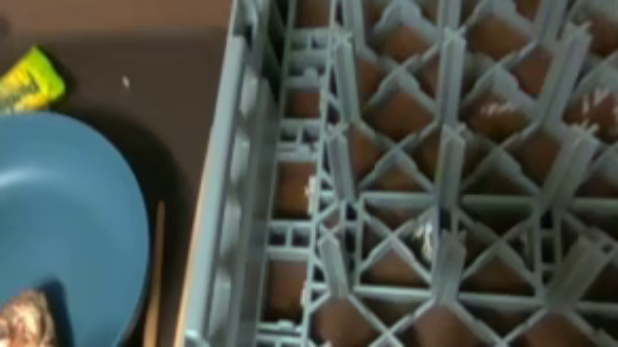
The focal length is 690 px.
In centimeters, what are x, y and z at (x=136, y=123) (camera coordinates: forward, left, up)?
(46.1, 11.8, 3.4)

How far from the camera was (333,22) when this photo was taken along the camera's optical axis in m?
0.456

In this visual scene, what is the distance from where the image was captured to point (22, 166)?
0.436 meters

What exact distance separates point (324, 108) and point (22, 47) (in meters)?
0.248

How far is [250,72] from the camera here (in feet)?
1.238

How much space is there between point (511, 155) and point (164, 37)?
0.243 metres

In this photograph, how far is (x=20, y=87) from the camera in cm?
48.0

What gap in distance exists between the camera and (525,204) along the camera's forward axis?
0.394m

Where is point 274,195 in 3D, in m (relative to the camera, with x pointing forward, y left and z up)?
(0.414, 0.022, -0.013)

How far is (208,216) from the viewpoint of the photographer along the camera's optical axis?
12.52 inches

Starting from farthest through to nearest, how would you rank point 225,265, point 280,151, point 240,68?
point 280,151 → point 240,68 → point 225,265

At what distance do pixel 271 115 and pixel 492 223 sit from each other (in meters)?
0.135

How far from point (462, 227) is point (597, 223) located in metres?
0.065

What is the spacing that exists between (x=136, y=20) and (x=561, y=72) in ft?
0.956

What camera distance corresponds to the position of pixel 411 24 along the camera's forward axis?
458mm

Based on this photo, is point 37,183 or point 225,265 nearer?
point 225,265

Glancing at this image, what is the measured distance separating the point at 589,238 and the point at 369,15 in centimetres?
18.9

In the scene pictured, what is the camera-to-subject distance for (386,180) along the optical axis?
0.415 metres

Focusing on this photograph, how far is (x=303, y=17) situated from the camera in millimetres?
471

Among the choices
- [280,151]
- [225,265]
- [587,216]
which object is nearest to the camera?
[225,265]

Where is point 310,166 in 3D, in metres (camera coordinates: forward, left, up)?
(0.427, 0.001, 0.004)

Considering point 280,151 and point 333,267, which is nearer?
point 333,267
